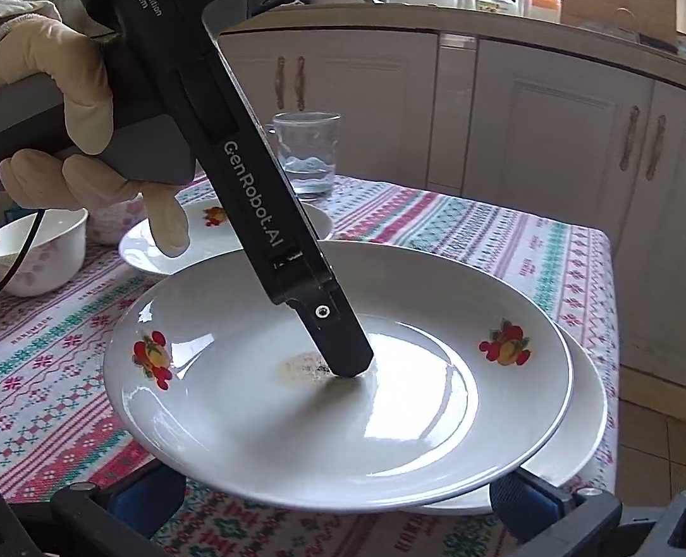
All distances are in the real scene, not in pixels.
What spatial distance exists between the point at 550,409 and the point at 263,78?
1228 mm

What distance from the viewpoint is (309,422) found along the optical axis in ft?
0.48

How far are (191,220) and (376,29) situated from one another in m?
0.78

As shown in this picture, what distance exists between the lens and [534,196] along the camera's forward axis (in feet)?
3.25

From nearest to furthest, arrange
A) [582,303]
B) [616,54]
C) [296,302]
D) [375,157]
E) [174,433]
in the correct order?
[174,433] < [296,302] < [582,303] < [616,54] < [375,157]

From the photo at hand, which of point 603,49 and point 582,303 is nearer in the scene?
point 582,303

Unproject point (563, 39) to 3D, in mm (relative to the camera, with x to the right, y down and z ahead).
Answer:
(429, -492, 782)

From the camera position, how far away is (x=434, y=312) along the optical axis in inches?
7.80

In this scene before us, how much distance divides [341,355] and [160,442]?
0.07 m

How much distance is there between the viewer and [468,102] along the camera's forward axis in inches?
38.42

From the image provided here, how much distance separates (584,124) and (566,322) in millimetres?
733

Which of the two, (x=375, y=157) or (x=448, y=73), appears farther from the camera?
(x=375, y=157)

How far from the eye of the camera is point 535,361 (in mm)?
158

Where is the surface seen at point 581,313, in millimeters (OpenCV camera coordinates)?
(190, 23, 344)

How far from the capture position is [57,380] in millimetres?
261

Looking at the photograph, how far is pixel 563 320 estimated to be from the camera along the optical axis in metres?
0.33

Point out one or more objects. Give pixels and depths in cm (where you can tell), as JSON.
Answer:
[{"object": "glass mug", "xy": [306, 150]}, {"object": "held plate", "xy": [293, 422], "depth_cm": 14.6}]

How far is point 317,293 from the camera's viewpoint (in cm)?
15.3
